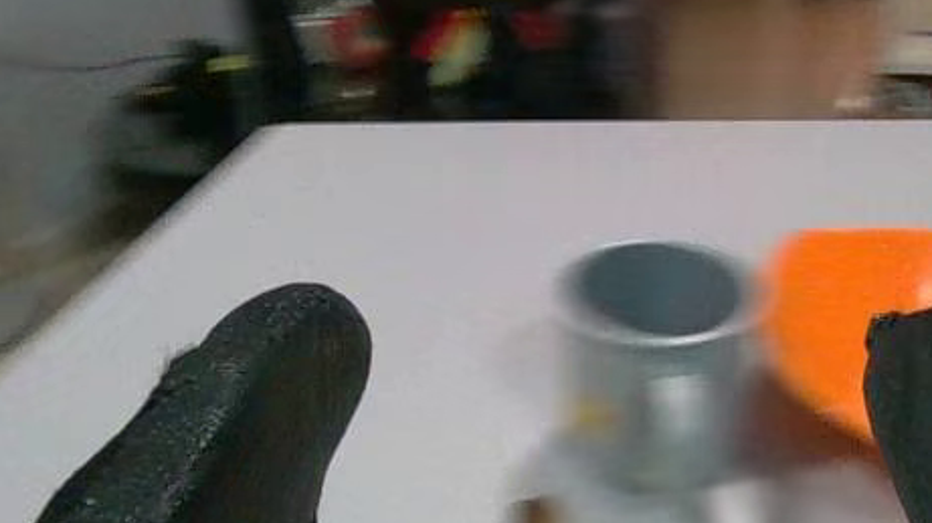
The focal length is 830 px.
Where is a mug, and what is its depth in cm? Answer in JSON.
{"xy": [660, 354], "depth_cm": 37.0}
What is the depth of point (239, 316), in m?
0.086
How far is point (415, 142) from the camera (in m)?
0.866
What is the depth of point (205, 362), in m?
0.076
